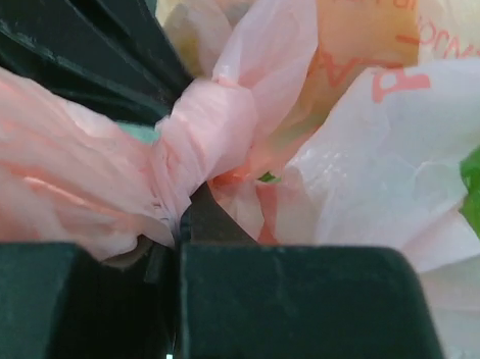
How far do I shift left or right to line up with the knot at x=206, y=124? (in inches)
right by 0.3
